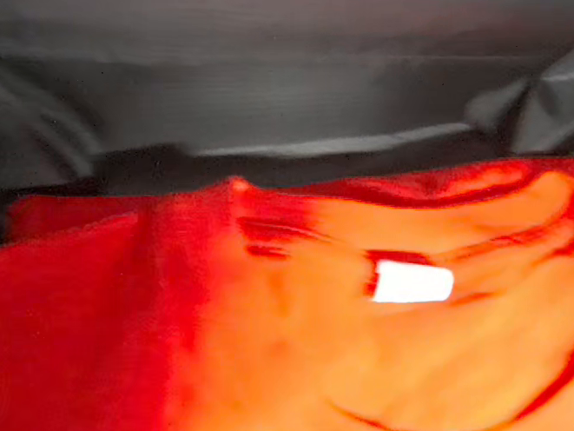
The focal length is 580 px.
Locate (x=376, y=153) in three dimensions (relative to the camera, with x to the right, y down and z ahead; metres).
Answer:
(0.042, -0.026, 0.259)

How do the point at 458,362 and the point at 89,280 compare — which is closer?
the point at 89,280

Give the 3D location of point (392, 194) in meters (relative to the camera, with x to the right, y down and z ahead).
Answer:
(0.044, -0.008, 0.232)

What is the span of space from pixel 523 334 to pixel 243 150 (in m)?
0.13

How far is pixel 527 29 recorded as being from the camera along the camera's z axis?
229 millimetres

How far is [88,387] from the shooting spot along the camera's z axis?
0.536 feet

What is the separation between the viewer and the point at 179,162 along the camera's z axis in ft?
0.78

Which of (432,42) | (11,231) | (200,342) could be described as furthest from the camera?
(432,42)

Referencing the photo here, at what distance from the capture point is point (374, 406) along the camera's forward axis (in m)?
0.20

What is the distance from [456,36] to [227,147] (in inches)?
3.96

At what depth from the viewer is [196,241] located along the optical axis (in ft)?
0.62

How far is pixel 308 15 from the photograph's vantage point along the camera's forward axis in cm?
19.5

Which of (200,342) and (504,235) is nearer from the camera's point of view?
(200,342)

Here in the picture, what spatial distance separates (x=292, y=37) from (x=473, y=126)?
117mm

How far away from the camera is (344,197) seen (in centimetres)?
22.6

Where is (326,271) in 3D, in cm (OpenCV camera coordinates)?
(1.5, 1.8, 20.2)

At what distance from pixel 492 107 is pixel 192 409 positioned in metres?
0.19

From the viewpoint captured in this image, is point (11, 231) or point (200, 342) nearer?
point (200, 342)

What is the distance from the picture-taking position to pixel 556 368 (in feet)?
0.68

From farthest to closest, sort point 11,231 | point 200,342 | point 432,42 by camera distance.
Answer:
point 432,42 → point 11,231 → point 200,342

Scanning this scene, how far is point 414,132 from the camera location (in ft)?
0.87

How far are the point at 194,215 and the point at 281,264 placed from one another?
32 millimetres
